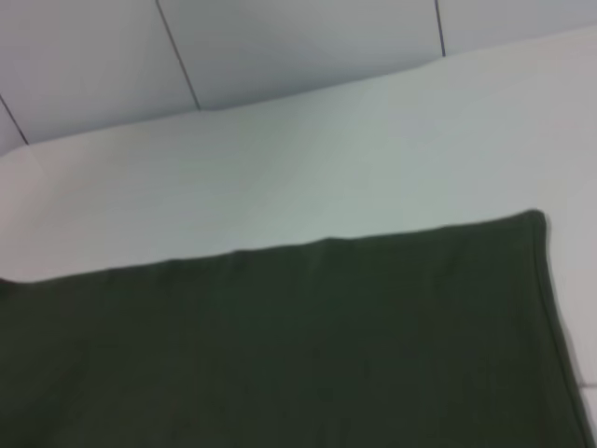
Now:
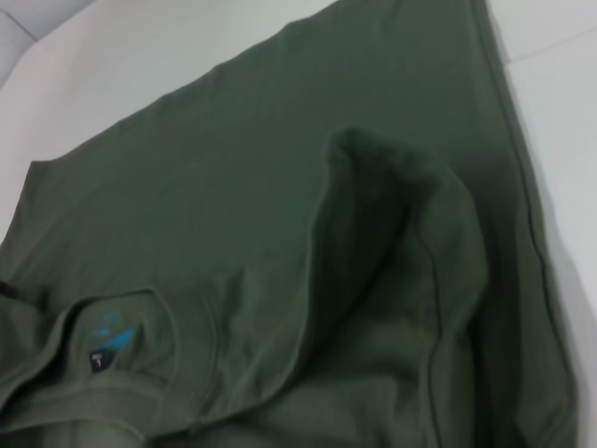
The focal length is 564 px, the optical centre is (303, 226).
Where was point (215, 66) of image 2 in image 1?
[235, 250]
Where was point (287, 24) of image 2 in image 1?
[325, 238]
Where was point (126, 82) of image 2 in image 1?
[128, 227]
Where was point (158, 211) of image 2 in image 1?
[133, 406]
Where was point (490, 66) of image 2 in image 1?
[564, 384]
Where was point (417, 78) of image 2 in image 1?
[476, 363]
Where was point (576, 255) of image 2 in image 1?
out of view
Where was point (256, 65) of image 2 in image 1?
[284, 268]
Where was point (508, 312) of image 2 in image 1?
out of view
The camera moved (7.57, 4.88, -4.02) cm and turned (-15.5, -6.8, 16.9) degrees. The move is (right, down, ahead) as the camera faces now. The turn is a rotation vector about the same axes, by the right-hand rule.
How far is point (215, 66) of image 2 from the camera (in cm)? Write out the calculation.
Match in image 1: (235, 250)
Lens distortion: small
With the camera's turn undone = (235, 250) rotated by (15.5, 6.8, -16.9) degrees = (288, 107)
Shift in x = 288 − 215 = 73 px
Pixels from centre = 288 − 303 = -15 px
Depth = (focal length × move right − pixels from centre × move ahead) ÷ shift = (564 × 7.57 − (-15) × (-4.02)) ÷ 73 = (4269.48 − 60.3) ÷ 73 = 4209.18 ÷ 73 = 57.7 cm
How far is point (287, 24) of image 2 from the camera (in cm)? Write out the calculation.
Match in image 1: (325, 238)
Lens distortion: small
With the camera's turn undone = (325, 238) rotated by (15.5, 6.8, -16.9) degrees = (373, 66)
Shift in x = 373 − 287 = 86 px
Pixels from centre = 373 − 303 = 70 px
Depth = (focal length × move right − pixels from centre × move ahead) ÷ shift = (564 × 7.57 − 70 × (-4.02)) ÷ 86 = (4269.48 − (-281.4)) ÷ 86 = 4550.88 ÷ 86 = 52.9 cm
